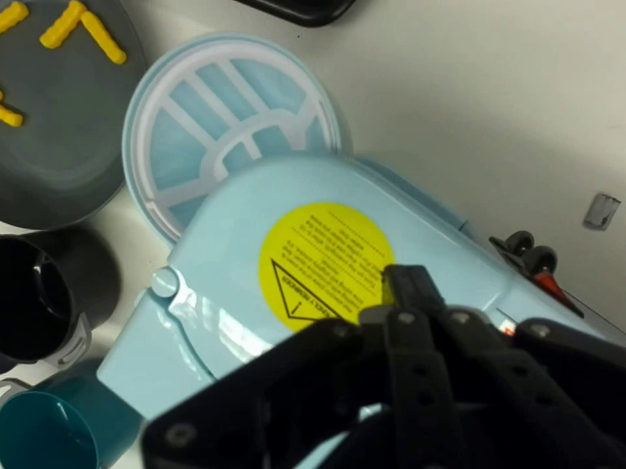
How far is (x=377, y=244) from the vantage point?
21.5 centimetres

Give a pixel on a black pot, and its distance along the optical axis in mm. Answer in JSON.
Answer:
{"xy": [92, 274], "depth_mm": 447}

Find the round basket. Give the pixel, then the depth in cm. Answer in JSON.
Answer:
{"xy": [235, 81], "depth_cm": 25.2}

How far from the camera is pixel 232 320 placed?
0.24 m

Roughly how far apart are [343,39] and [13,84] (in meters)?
0.33

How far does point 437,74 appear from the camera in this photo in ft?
1.28

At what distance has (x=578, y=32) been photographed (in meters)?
0.36

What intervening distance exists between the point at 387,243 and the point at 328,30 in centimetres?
26.1

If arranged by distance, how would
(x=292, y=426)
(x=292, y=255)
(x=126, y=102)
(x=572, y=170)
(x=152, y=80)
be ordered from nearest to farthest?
1. (x=292, y=426)
2. (x=292, y=255)
3. (x=152, y=80)
4. (x=572, y=170)
5. (x=126, y=102)

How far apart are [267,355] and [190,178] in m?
0.18

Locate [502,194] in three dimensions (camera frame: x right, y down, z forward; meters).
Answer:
(0.157, -0.033, 0.395)

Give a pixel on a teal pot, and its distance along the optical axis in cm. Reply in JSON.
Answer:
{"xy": [104, 410], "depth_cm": 45.4}

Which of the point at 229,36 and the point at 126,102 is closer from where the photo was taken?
the point at 229,36

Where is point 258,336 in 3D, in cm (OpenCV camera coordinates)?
(-2.7, 5.0, 23.4)

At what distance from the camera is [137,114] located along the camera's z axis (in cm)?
25.0

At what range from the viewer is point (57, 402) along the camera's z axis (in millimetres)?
507

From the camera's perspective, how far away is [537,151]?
1.260 feet

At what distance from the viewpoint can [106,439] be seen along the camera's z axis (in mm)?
441

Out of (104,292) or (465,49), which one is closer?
(465,49)

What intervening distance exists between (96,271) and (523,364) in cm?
43.3
